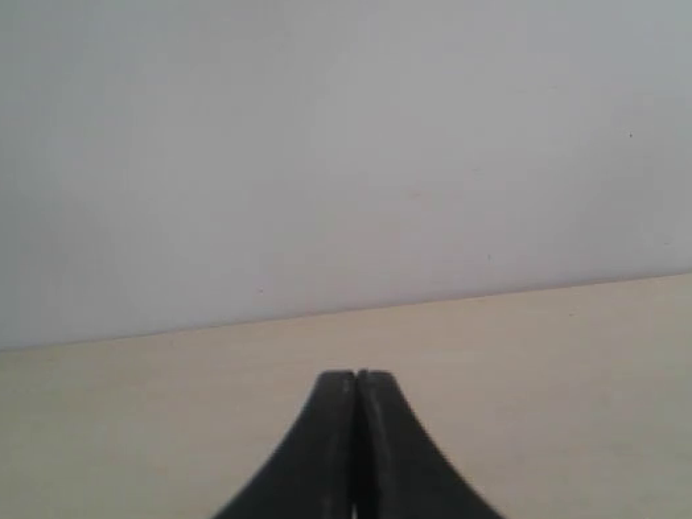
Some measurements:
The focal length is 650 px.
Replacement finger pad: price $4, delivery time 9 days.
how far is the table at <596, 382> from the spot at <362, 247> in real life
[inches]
10.6
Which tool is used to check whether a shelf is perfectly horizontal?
A spirit level
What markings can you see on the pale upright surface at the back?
It is mostly plain, with a few tiny dark specks.
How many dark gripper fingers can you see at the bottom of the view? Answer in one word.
Two
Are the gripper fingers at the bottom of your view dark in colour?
Yes, they are dark, almost black.
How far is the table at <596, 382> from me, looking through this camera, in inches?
21.5
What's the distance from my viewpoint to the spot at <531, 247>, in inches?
28.3
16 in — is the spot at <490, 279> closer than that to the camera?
no
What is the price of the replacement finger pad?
The replacement finger pad costs $4.
